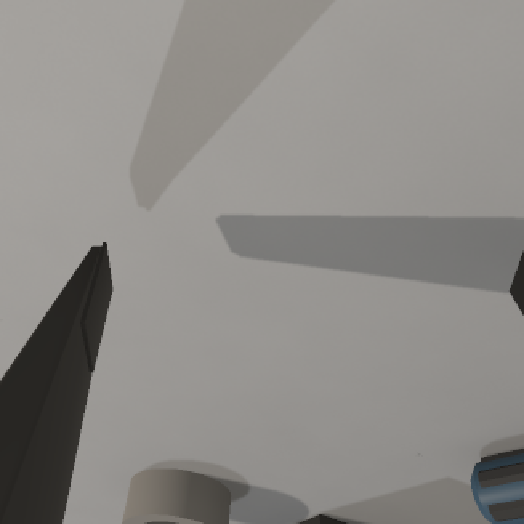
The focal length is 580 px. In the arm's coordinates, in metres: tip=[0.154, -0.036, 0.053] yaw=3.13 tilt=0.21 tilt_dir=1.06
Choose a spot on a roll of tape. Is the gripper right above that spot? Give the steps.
Roll of tape: pixel (180, 505)
Going straight down, the gripper lands at: (311, 235)
Gap right in the picture ≈ -0.038 m
Gap up in the picture ≈ -0.159 m
Picture right, in the arm's axes = (cos(yaw), sin(yaw)) = (cos(3.13), sin(3.13)) = (-1.000, 0.012)
Picture up, in the arm's axes = (-sin(yaw), cos(yaw)) = (-0.012, -1.000)
Move = gap right · picture right + gap up · picture up = -0.038 · (-1.000, 0.012) + (-0.159) · (-0.012, -1.000) = (0.040, 0.159) m
New position = tip + move = (0.154, -0.036) + (0.040, 0.159) = (0.194, 0.123) m
Distance to move = √(0.040² + 0.159²) = 0.164 m
Lined up (within 0.02 m)? 0.164 ≥ 0.02, so no
